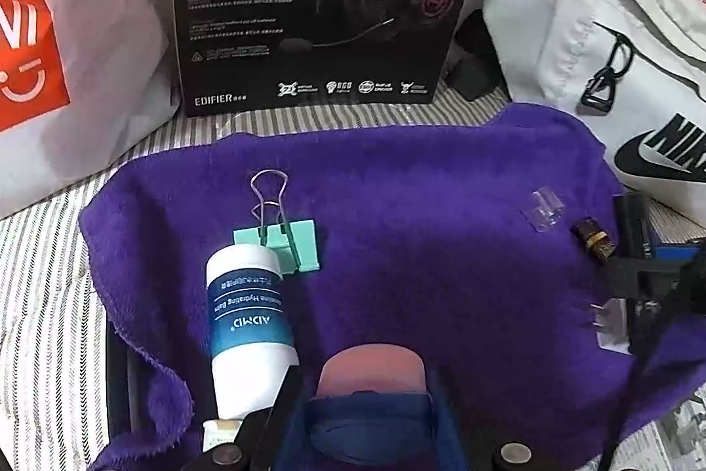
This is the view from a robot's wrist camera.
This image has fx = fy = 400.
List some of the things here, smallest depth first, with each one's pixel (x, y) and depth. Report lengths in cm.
1. white bottle: [252, 349], 14.6 cm
2. mint green binder clip: [294, 243], 20.0 cm
3. clear plastic piece: [610, 319], 20.7 cm
4. clear plastic piece: [545, 210], 24.0 cm

